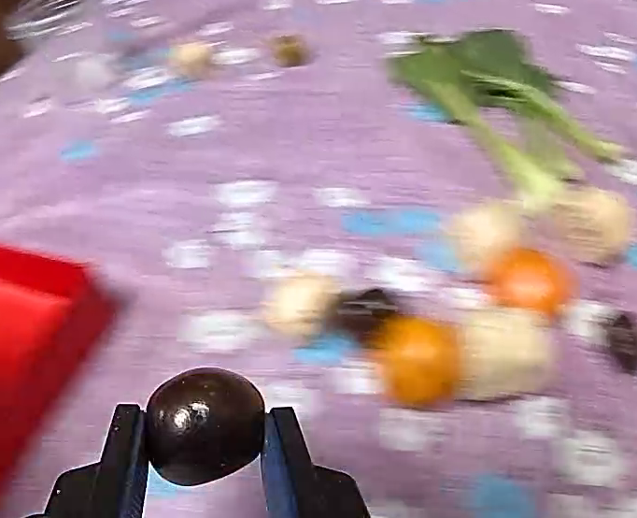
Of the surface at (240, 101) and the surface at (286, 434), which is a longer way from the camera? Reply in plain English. The surface at (240, 101) is the farther one.
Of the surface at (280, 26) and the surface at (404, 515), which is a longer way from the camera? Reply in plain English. The surface at (280, 26) is the farther one.
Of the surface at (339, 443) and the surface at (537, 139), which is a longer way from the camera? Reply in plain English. The surface at (537, 139) is the farther one.
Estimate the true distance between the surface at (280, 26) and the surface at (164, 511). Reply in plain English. Best guess: 41 cm.
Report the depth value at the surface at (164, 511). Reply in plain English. Approximately 19 cm.
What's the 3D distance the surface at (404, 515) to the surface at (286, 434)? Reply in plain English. Roughly 10 cm in a straight line.
